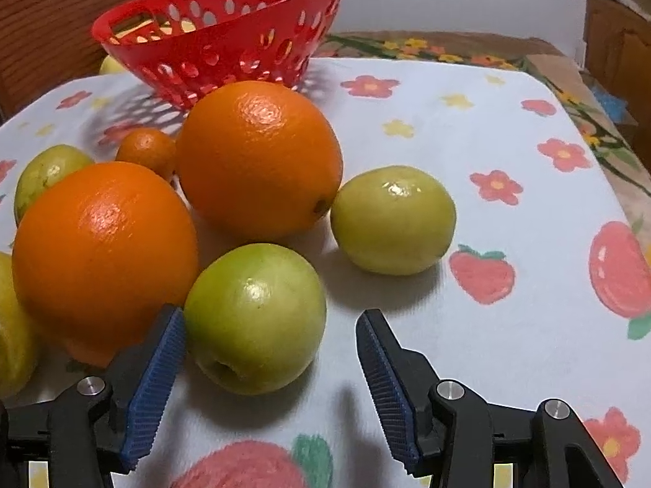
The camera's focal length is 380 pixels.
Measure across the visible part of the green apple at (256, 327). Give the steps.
True size ≈ 5.1 cm
Edges: (249, 244), (262, 394)
Apparent size = √((262 - 249)² + (394 - 244)²) = 151 px
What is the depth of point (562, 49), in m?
1.543
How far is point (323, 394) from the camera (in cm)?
13.3
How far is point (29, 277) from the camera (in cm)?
11.6
